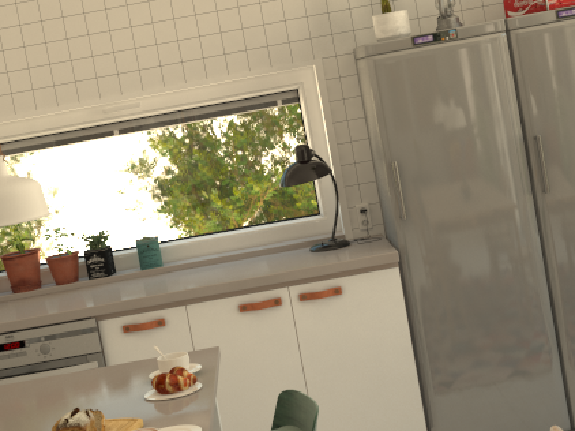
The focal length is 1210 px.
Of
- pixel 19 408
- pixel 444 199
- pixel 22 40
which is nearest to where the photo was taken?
pixel 19 408

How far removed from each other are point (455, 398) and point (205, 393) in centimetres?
187

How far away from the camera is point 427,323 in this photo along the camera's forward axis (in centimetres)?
494

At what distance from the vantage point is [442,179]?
487 centimetres

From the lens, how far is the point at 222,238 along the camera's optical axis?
555cm

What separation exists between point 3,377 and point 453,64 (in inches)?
86.4

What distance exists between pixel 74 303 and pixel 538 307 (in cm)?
190

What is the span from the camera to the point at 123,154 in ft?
18.1

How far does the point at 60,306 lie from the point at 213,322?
2.12 ft

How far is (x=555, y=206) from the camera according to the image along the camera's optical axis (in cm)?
490

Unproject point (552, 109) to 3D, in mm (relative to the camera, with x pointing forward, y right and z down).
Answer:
(4861, 1056, -422)

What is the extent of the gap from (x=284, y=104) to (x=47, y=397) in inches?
89.2

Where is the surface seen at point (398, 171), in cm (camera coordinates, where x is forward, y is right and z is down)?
(484, 44, -18)

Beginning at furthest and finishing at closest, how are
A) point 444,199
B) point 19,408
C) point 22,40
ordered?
point 22,40, point 444,199, point 19,408

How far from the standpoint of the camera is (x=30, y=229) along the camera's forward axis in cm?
554

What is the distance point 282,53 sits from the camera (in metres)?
5.32

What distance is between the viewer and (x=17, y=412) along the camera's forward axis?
11.6 ft

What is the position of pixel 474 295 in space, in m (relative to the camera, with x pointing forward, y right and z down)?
(4.92, 0.75, 0.32)

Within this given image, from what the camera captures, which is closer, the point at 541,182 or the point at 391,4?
the point at 541,182

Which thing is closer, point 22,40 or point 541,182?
point 541,182

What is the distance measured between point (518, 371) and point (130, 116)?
2.04m

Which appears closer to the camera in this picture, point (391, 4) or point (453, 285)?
point (453, 285)

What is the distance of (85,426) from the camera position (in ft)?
9.63
